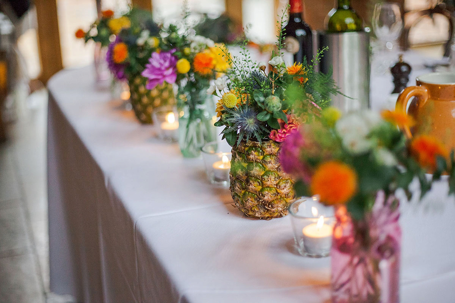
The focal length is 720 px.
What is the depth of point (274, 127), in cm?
106.5
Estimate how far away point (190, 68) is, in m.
1.413
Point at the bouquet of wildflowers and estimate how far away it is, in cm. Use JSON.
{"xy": [269, 95], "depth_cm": 106.3}
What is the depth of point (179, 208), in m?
1.204
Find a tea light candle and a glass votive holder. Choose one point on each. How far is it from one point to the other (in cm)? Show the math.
Tea light candle: pixel (317, 237), depth: about 98.9 cm
Glass votive holder: pixel (312, 226), depth: about 99.0 cm
Offset in the image plane: about 1.6 cm
Depth offset = 99.0 - 98.9 = 0.1 cm
Distance = sqrt(offset in the image plane^2 + depth offset^2) = sqrt(1.6^2 + 0.1^2) = 1.6 cm
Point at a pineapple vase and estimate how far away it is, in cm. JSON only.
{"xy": [260, 180], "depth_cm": 109.8}
